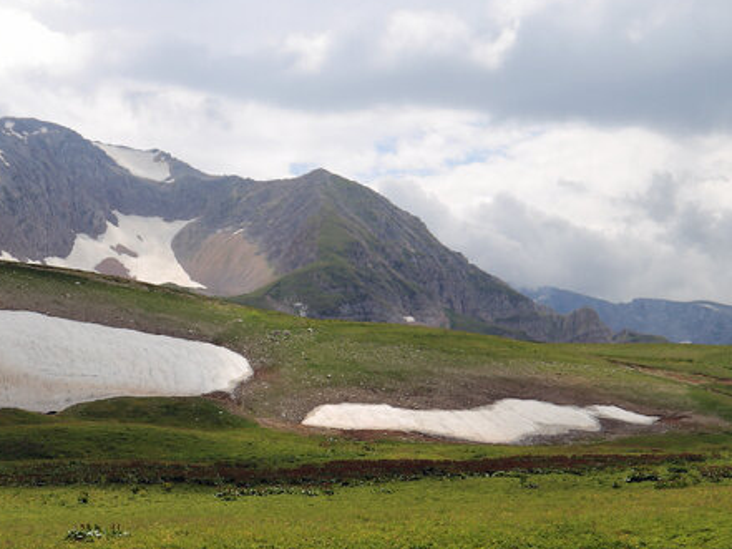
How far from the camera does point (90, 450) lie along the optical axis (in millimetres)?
68702

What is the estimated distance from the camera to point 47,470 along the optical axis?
57371mm

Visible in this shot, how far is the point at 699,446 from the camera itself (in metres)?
83.2

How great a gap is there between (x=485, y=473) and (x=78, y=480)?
26.2 m

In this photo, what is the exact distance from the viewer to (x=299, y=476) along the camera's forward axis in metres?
57.0

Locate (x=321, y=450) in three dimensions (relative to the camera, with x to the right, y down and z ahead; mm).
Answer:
(-4108, 15423, 74808)

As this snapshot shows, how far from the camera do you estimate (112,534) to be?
33.3 metres

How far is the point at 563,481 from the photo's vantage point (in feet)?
170

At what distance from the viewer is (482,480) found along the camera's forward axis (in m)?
53.2

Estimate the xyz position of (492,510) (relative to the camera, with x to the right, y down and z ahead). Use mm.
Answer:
(5447, 10927, 40618)

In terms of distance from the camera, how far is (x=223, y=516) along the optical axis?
1553 inches

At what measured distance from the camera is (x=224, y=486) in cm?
5322

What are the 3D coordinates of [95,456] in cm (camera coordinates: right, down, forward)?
(-2173, 1473, 6637)
